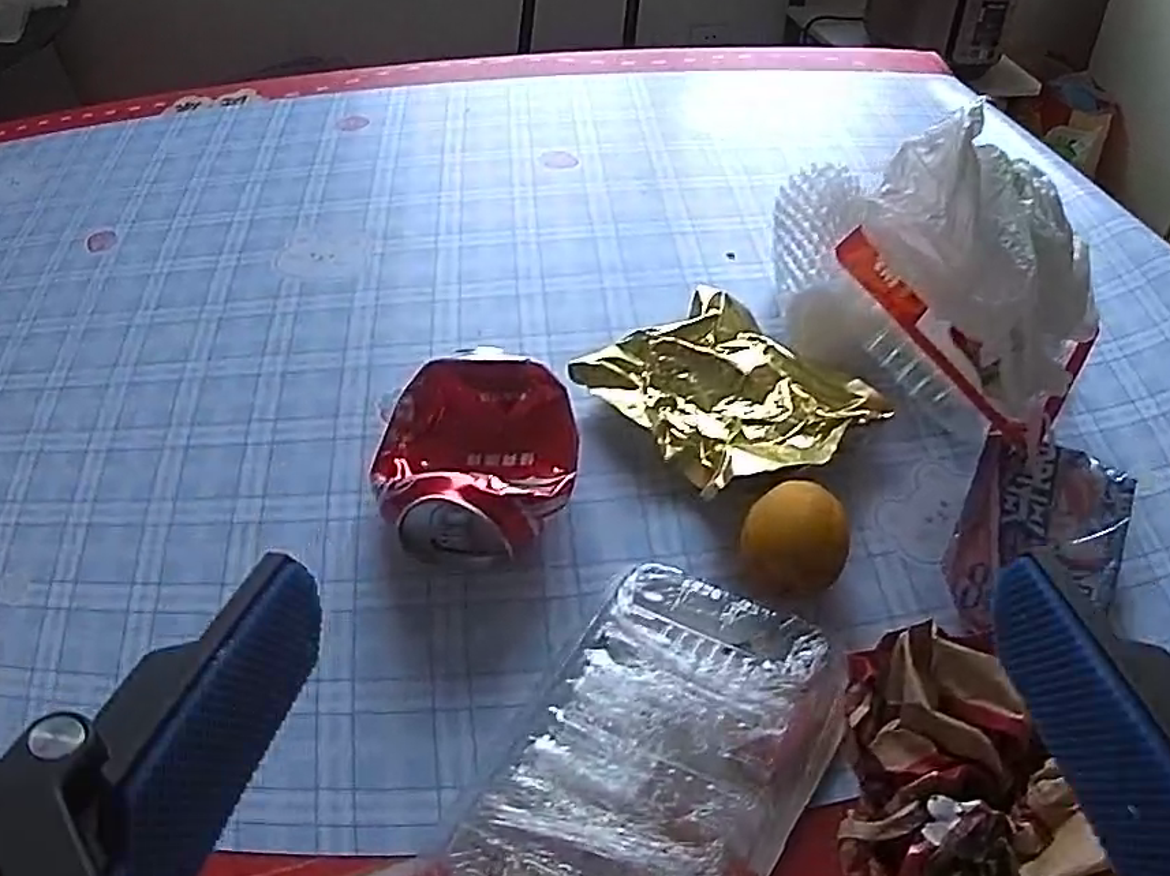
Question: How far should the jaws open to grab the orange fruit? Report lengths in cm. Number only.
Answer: 4.7

